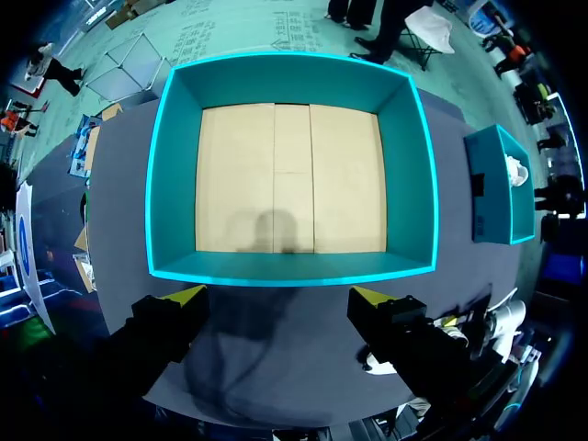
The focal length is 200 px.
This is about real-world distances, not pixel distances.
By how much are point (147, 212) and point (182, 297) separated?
0.166 meters

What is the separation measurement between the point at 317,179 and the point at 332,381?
471mm

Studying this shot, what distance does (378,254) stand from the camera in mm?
302

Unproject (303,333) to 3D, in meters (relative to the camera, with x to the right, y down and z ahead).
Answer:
(0.032, 0.227, 0.340)

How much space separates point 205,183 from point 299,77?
0.240 m

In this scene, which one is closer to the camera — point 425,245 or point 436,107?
point 425,245

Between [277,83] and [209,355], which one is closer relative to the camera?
[277,83]

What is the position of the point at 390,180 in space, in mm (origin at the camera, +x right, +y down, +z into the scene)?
(188, -72, 314)

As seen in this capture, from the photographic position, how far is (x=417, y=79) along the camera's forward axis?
1139mm

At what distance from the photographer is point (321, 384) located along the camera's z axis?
345 millimetres

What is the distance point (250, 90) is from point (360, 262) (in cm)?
33.0

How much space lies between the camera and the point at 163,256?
21.2cm

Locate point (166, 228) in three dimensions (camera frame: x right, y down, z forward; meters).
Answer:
(-0.163, 0.011, 0.227)

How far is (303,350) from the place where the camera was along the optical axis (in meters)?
0.341

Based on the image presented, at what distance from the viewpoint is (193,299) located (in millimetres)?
82

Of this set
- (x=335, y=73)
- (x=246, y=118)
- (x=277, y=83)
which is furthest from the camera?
(x=246, y=118)

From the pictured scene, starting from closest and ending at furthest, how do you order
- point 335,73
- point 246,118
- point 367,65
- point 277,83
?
point 367,65 < point 335,73 < point 277,83 < point 246,118

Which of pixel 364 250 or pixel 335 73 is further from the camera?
pixel 364 250

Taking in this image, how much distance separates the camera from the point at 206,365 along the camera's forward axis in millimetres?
335

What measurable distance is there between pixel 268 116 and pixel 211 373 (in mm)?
582

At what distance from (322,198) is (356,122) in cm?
16.9

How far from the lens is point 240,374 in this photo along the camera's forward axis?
338 millimetres

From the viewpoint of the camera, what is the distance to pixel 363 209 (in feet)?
1.085
